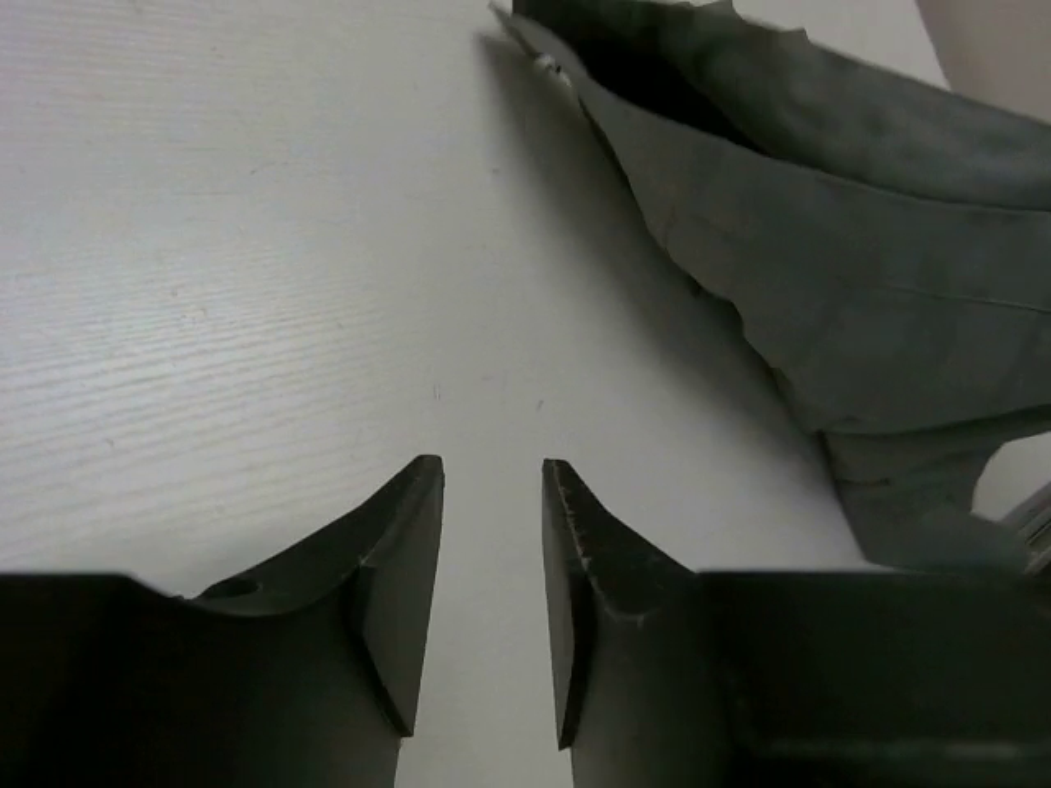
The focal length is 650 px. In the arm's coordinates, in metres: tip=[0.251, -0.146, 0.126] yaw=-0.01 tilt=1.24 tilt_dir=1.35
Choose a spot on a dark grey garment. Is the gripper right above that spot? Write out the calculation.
Dark grey garment: at (862, 206)
Spot straight below the gripper: (341, 521)
Offset right in the image: about 0.189 m
Offset up in the image: about 0.138 m
Image right, in the arm's axes = (cos(yaw), sin(yaw)) = (cos(-0.01), sin(-0.01)) = (1.000, -0.010)
Image up, in the arm's axes = (-sin(yaw), cos(yaw)) = (0.010, 1.000)
Move = offset right * image right + offset up * image up = 0.189 * (1.000, -0.010) + 0.138 * (0.010, 1.000) = (0.190, 0.136) m
Goal = tip + move = (0.251, -0.146) + (0.190, 0.136) = (0.441, -0.010) m
Distance to move = sqrt(0.190^2 + 0.136^2) = 0.234 m
Lined up (within 0.02 m)? 0.234 >= 0.02, so no
